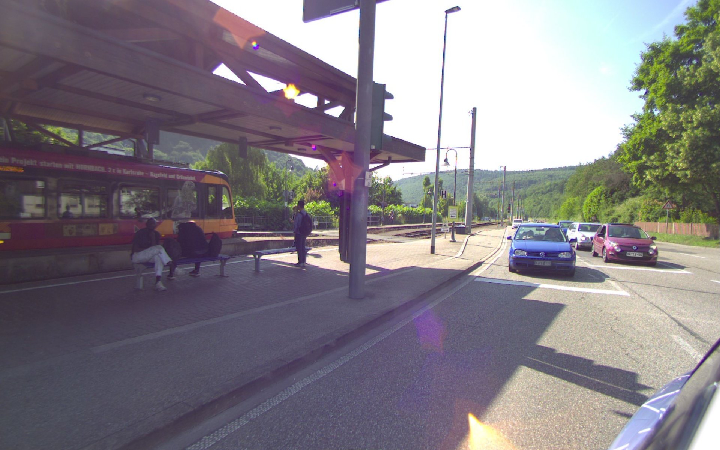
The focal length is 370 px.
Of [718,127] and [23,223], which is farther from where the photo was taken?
[718,127]

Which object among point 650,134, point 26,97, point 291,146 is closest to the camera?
point 26,97

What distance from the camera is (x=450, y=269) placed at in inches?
389

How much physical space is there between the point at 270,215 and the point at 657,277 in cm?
2326

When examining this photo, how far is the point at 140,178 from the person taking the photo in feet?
46.0

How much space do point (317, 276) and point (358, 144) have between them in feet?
11.1

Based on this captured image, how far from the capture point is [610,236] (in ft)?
47.2

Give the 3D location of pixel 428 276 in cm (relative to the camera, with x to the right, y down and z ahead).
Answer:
(170, 125, 860)

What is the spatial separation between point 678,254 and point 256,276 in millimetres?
20403

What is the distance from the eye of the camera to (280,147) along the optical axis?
1066 cm

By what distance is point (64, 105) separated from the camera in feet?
21.6

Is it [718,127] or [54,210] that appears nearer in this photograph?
[54,210]

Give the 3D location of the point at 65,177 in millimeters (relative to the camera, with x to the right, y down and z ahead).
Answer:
(-9277, -1347, 11935)

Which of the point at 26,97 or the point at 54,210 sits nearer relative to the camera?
the point at 26,97

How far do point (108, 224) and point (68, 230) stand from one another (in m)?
1.21

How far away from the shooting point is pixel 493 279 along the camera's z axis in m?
9.28

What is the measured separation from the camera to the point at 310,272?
886cm

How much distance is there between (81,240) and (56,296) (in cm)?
805

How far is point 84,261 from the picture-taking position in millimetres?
10732

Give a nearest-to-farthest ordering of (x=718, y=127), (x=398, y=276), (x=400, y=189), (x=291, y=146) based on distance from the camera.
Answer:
(x=398, y=276) < (x=291, y=146) < (x=718, y=127) < (x=400, y=189)

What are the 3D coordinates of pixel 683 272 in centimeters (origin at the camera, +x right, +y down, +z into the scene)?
(1001, 151, 1136)

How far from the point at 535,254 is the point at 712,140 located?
1913cm

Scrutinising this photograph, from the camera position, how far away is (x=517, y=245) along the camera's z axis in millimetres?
10564
